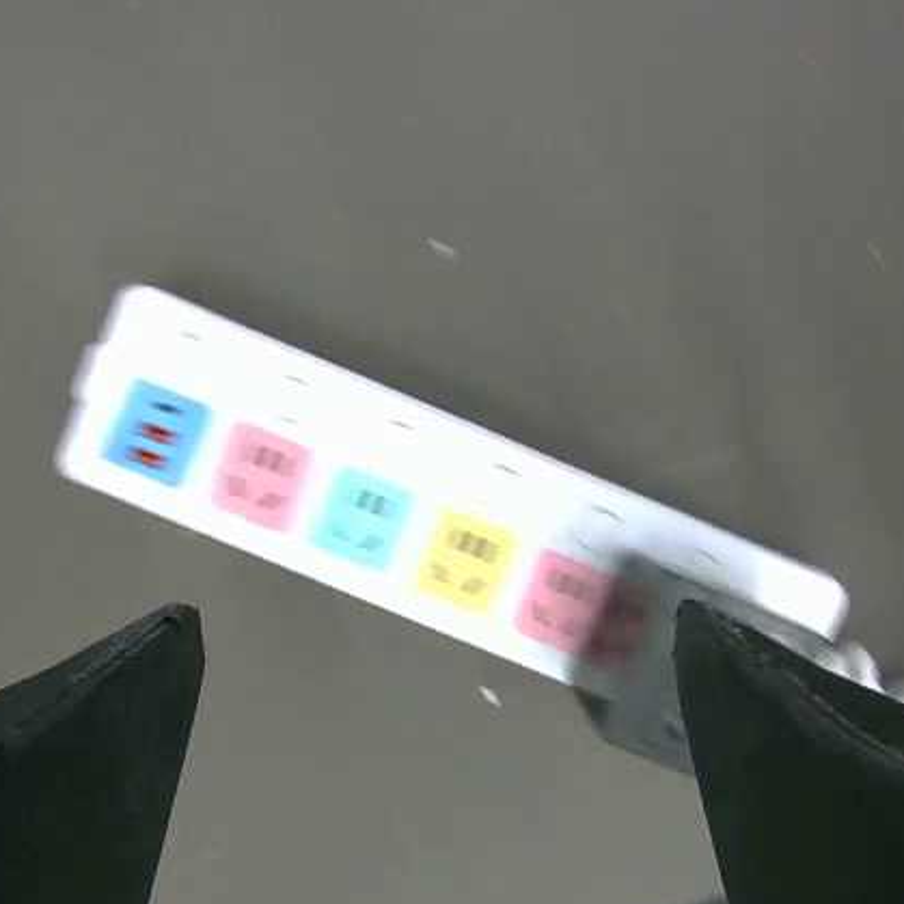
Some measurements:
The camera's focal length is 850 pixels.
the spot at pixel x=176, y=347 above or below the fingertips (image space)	above
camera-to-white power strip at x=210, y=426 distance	31.7 centimetres
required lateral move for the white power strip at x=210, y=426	left
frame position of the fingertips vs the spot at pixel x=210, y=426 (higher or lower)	lower
